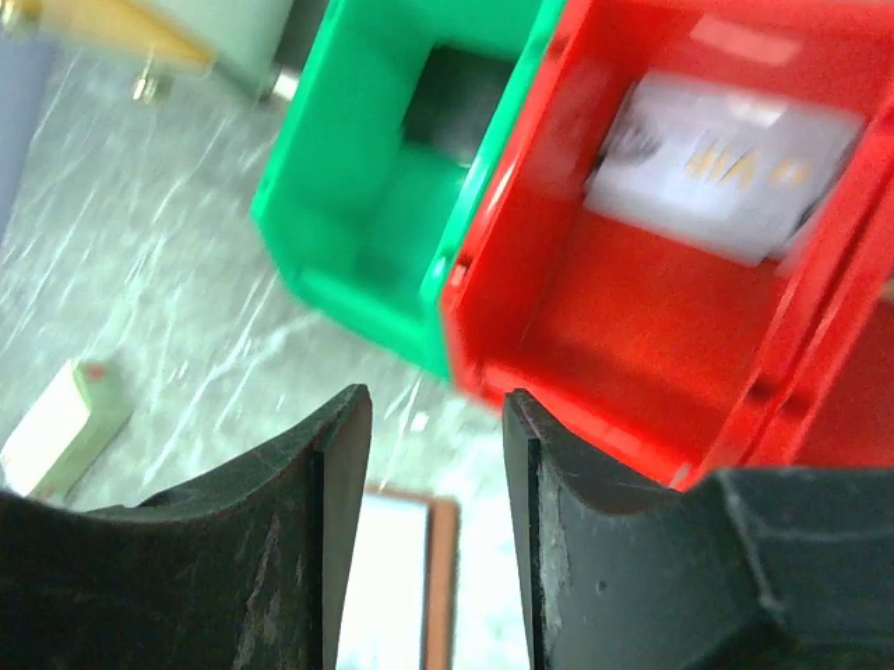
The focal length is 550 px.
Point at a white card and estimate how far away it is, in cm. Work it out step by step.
Location: (720, 161)
Edges: (694, 245), (746, 93)
Size in the image = √((746 − 694)² + (245 − 93)²) = 161 px
True size ≈ 6.7 cm
Depth = focal length × true size / size in the image = 550 × 6.7 / 161 = 22.9 cm
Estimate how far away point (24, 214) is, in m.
0.533
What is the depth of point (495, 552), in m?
0.281
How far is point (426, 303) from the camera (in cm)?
22.7
